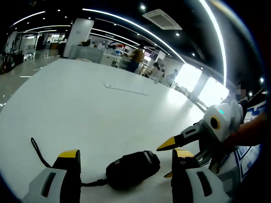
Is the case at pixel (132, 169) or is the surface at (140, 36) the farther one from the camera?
the surface at (140, 36)
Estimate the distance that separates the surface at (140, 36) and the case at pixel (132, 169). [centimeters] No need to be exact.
roughly 648 cm
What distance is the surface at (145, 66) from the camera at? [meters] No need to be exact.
roughly 3.72 m
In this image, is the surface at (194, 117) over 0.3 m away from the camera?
yes
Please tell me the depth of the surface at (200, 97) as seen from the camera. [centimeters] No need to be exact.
roughly 410 cm
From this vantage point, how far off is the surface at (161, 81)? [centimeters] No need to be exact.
roughly 382 cm
